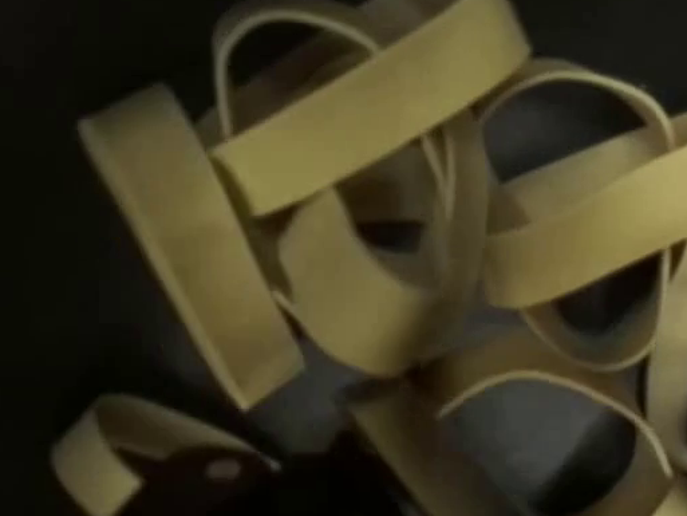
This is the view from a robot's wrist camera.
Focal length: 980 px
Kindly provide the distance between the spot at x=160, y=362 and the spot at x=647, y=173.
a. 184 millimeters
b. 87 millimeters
b
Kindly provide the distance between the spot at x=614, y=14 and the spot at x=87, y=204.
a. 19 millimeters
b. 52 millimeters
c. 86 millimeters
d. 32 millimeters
c
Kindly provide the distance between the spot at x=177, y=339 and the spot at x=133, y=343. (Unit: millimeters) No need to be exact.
8 millimeters
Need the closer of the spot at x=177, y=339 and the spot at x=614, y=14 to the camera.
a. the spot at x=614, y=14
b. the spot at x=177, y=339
a
